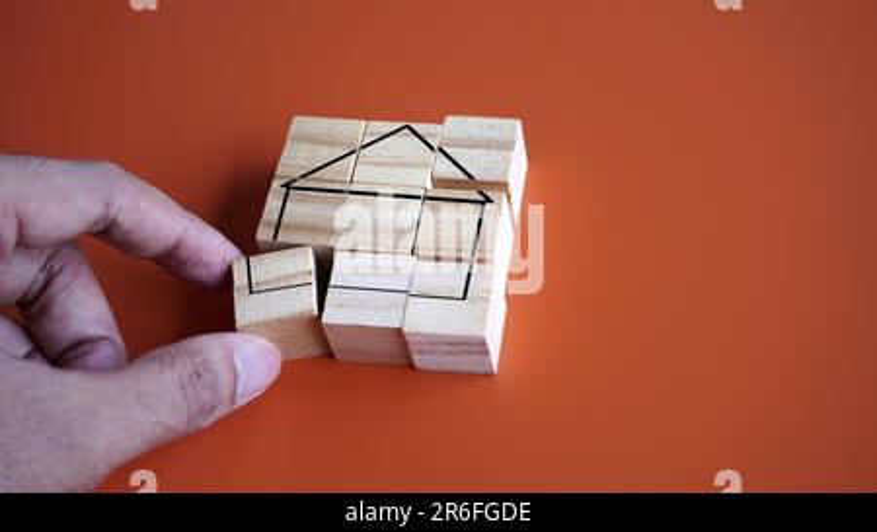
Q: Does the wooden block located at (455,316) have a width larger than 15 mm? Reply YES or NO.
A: YES
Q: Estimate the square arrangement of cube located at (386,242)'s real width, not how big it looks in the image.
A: roughly 86 mm
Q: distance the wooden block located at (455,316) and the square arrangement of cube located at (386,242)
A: About 35 mm.
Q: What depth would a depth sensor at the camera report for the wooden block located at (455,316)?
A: I'd estimate 554 mm.
